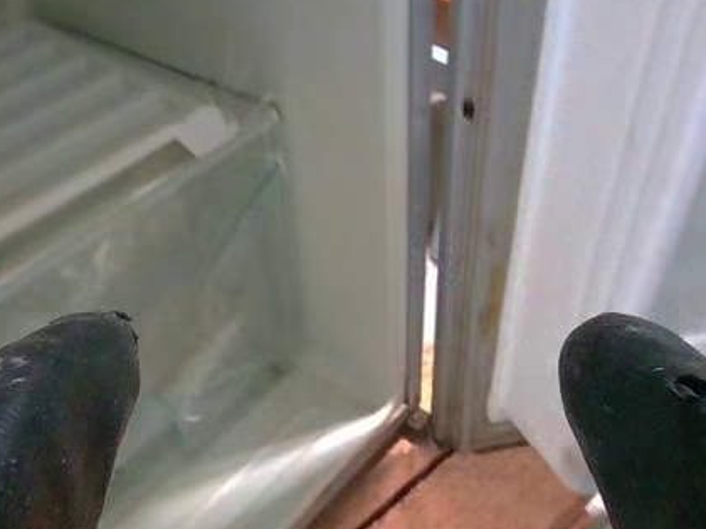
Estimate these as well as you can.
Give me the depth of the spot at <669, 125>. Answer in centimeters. 26.1 cm
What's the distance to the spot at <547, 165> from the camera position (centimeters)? 33.3 cm
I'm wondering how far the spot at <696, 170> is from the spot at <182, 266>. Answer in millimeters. 254 mm
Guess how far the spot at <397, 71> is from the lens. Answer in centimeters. 33.7 cm
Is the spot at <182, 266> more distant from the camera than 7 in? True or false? true
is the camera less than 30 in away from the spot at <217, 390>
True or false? true
